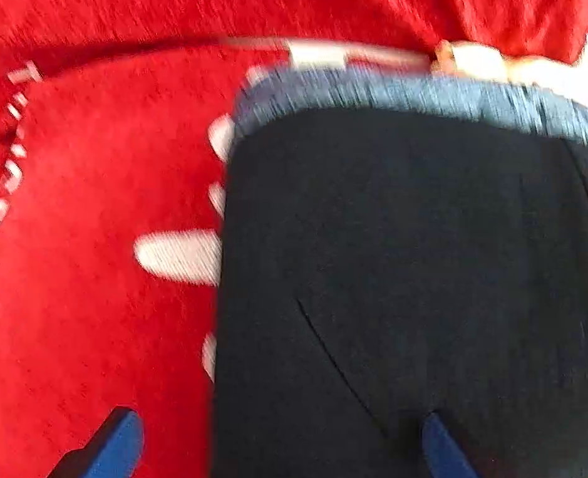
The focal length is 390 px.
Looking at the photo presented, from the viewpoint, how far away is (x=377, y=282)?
0.427 feet

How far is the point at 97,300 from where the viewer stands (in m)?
0.184

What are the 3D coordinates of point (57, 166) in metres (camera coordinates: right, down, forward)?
(-0.158, -0.056, 0.225)

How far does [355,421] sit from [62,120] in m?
0.282

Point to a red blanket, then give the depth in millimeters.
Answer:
(59, 284), 188 millimeters

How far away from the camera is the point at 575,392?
0.111 meters

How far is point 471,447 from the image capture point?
0.267 feet

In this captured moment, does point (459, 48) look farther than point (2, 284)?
Yes

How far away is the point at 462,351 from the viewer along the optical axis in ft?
0.391

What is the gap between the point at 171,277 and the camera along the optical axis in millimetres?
189

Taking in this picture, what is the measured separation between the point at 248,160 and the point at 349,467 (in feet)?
0.396

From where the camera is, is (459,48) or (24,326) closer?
(24,326)

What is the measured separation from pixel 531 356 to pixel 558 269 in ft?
0.136

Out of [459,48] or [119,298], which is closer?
[119,298]

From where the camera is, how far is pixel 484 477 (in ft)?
0.227

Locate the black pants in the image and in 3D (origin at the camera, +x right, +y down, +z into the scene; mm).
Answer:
[435, 284], at (50, 15, 130)

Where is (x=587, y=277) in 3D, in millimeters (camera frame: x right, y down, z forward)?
(126, 11, 130)

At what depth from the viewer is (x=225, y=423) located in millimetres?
111
